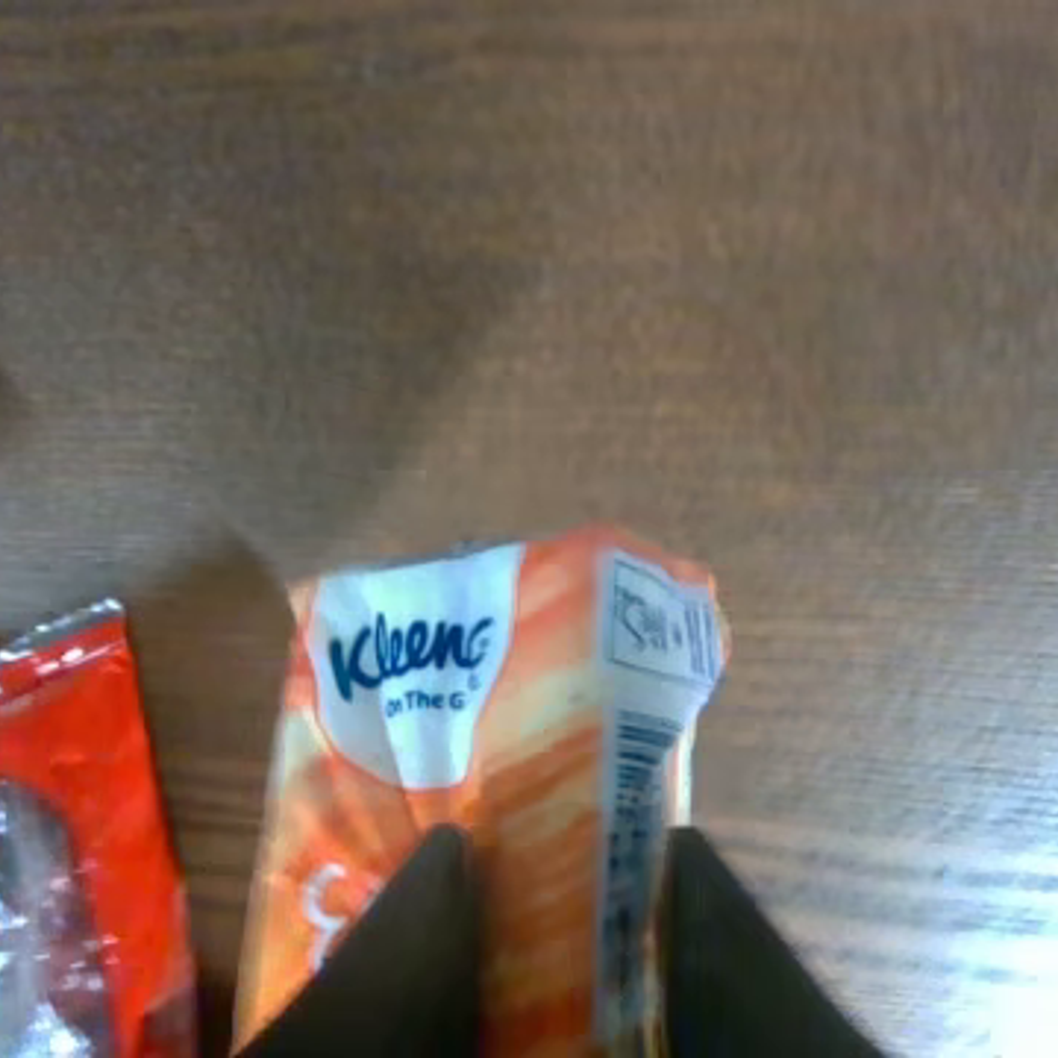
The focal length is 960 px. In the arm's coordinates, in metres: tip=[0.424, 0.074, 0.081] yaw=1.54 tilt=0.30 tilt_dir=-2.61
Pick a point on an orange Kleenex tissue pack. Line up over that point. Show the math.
Orange Kleenex tissue pack: pixel (504, 671)
Spot straight below the gripper: (556, 875)
Gap right in the image ≈ -0.003 m
Gap up in the image ≈ 0.024 m
Image right, in the arm's axes = (cos(yaw), sin(yaw)) = (cos(1.54), sin(1.54)) = (0.031, 1.000)
Image up, in the arm's axes = (-sin(yaw), cos(yaw)) = (-1.000, 0.031)
Move = gap right × image right + gap up × image up = -0.003 × (0.031, 1.000) + 0.024 × (-1.000, 0.031) = (-0.024, -0.002) m
Target = tip + move = (0.424, 0.074) + (-0.024, -0.002) = (0.400, 0.072) m
Length of the move = √((-0.024)² + (-0.002)²) = 0.024 m
Lined up to begin with (within 0.02 m)? 0.024 ≥ 0.02, so no
